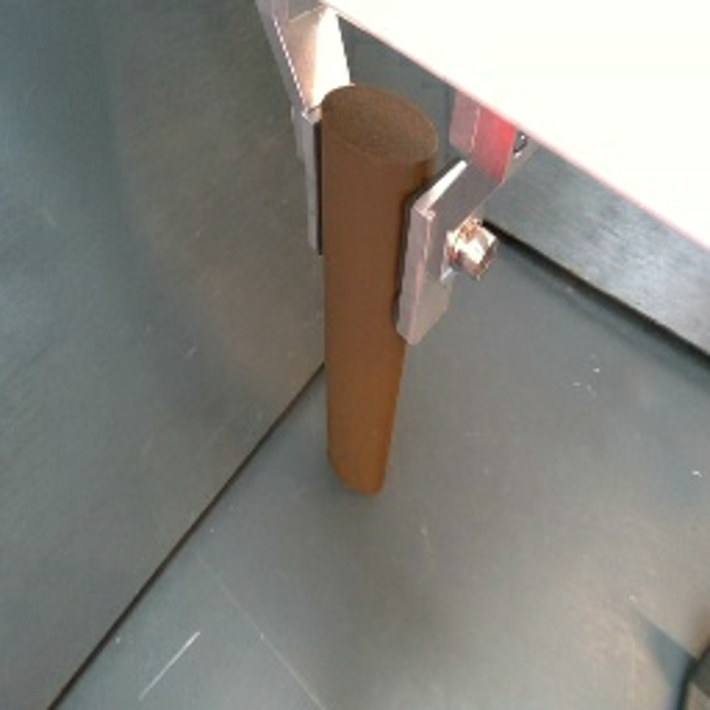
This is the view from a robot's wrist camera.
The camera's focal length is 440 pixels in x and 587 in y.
[request] How far does the spot at pixel x=356, y=500 lie from the point of view of this shot in millimeters? Just the number.
[reply] 226
[request] Estimate the camera's range to the spot at pixel x=586, y=336. I need it in millimeters. Just the number.
[reply] 279
[request] how far apart the spot at pixel x=228, y=167 and the spot at pixel x=495, y=572
I need it in millimeters. Just the number.
[reply] 202
[request] What depth would a depth sensor at the camera report for the spot at pixel x=389, y=406 in millimeters? Just the number.
[reply] 181
